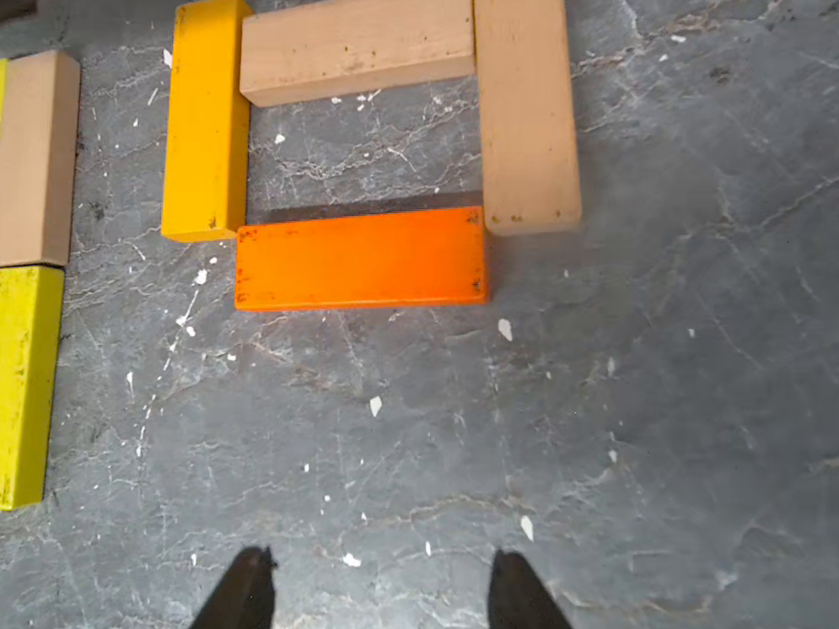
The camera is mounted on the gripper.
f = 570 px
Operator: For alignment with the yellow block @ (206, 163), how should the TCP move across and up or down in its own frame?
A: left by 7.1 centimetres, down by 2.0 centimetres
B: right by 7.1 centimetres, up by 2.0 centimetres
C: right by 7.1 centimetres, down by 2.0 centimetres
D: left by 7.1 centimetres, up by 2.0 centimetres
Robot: D
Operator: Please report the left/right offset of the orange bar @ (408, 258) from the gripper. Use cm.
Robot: Right by 0.5 centimetres
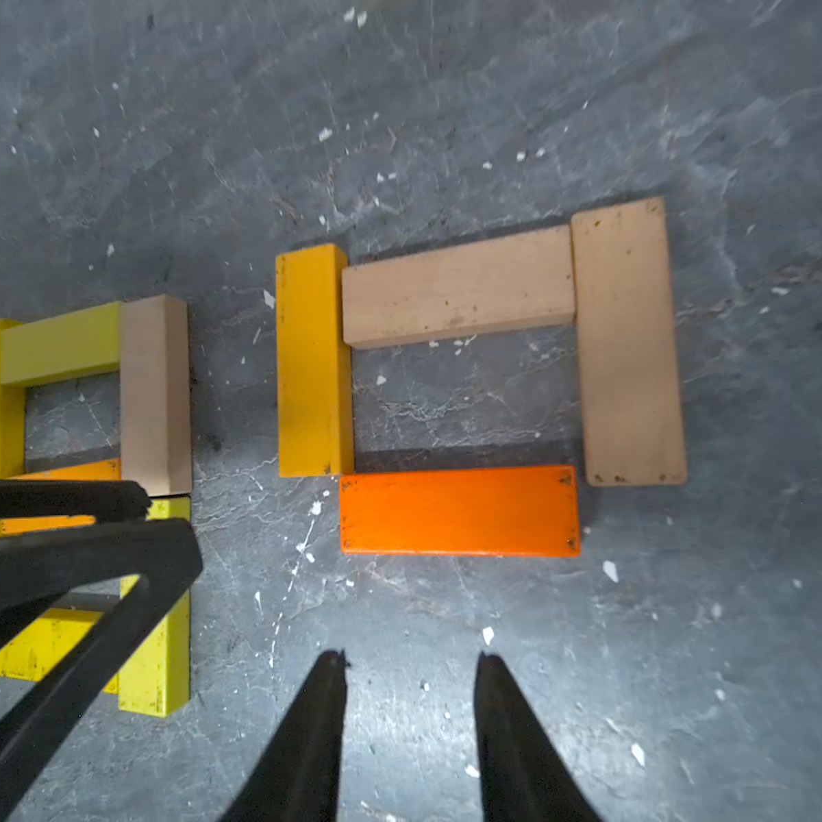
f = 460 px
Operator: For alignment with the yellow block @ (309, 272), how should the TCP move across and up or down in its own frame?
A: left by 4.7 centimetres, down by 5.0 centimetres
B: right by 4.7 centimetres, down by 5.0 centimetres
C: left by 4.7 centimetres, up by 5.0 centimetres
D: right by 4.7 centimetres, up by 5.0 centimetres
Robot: C
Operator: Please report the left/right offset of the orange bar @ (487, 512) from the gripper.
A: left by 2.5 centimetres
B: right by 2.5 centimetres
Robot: B
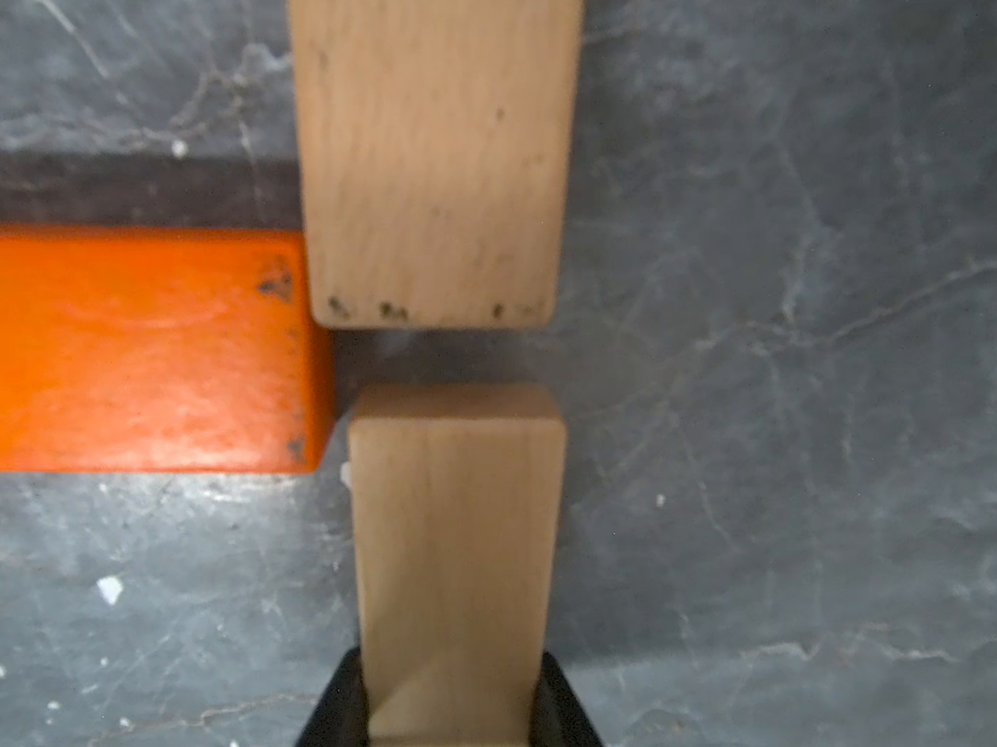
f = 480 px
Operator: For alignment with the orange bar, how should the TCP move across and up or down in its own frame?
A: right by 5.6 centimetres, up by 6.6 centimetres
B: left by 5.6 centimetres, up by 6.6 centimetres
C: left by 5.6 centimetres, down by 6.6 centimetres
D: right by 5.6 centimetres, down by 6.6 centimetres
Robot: B
